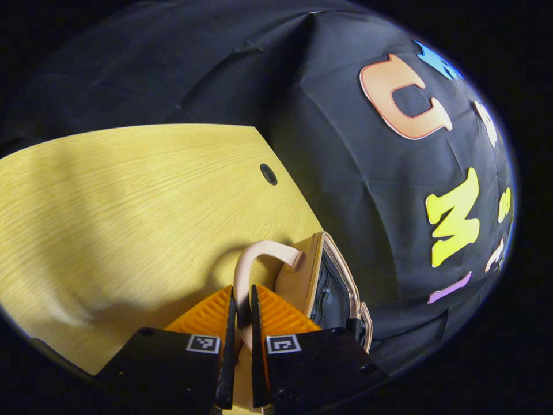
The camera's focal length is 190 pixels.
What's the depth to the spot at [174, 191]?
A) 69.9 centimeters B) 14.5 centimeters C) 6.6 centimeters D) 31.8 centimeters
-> B
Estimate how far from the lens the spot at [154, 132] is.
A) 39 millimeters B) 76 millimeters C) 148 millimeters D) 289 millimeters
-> C
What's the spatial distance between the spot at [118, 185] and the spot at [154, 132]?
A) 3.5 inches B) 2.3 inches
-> A
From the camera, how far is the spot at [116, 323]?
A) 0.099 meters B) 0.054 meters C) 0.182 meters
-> B
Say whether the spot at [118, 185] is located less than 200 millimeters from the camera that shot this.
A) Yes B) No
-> A
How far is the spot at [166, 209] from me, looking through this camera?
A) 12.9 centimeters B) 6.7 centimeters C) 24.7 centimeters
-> A
